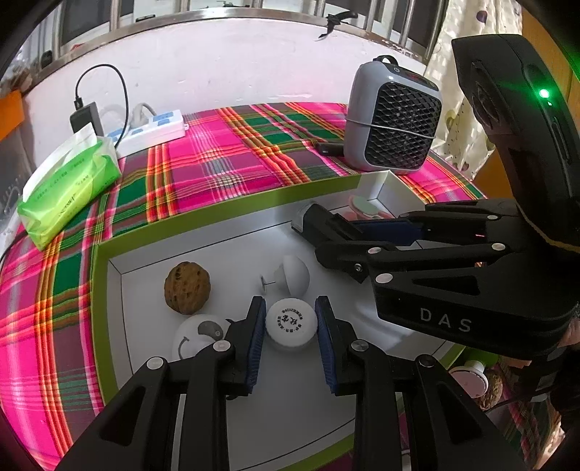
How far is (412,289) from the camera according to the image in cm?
6.7

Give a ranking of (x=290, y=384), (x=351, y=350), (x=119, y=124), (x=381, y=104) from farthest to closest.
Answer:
(x=119, y=124), (x=381, y=104), (x=290, y=384), (x=351, y=350)

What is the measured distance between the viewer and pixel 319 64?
373mm

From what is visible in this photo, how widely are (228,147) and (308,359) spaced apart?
246 millimetres

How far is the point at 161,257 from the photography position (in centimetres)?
13.7

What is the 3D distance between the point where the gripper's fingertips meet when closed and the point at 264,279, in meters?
0.02

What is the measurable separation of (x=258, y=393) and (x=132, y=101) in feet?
1.60

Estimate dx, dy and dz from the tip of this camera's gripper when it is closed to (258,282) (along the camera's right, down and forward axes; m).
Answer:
(-0.020, -0.012, 0.009)

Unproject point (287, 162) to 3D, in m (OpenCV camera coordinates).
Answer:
(-0.003, -0.092, 0.234)

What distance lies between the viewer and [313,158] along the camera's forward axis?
0.25 meters

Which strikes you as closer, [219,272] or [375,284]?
[375,284]

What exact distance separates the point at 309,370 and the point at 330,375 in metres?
0.04

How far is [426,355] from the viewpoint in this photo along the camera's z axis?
6.5cm

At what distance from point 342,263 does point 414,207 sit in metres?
0.10

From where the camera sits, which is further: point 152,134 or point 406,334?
point 152,134

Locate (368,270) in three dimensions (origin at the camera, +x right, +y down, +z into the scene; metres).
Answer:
(0.041, 0.013, 0.111)

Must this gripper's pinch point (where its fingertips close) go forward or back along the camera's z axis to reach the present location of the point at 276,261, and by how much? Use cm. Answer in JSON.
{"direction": "forward", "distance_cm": 2.0}

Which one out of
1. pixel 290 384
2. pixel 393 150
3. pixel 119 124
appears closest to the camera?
pixel 290 384

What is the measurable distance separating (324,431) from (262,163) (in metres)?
0.24

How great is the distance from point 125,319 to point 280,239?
0.12 m

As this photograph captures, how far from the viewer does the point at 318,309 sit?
0.363 feet

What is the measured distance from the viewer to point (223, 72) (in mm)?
322

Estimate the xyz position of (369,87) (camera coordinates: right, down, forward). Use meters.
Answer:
(0.076, -0.152, 0.164)

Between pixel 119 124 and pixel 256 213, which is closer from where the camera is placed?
pixel 256 213

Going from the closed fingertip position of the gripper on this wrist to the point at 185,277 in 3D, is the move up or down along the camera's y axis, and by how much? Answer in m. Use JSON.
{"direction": "up", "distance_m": 0.018}

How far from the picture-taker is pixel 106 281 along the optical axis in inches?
4.00

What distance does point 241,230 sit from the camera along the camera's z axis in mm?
157
